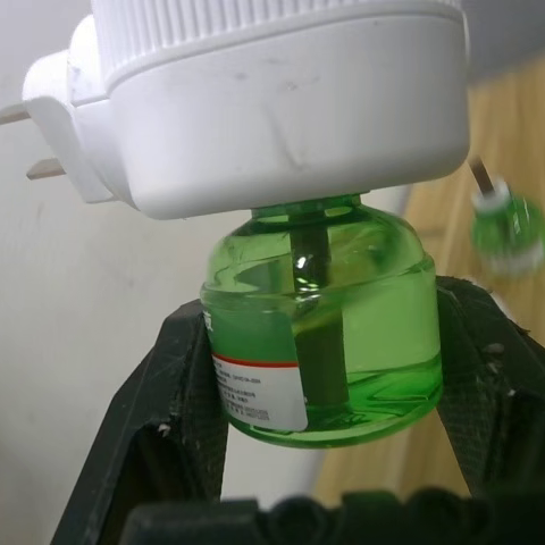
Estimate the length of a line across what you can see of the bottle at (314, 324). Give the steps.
Actual size: about 3.9 cm
Opposite edges: (210, 339), (436, 307)
Size in pixels = sqrt((436 - 210)^2 + (339 - 307)^2) = 228 px
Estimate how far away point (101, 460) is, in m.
0.060
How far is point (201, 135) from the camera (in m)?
0.058
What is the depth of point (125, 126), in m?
0.062
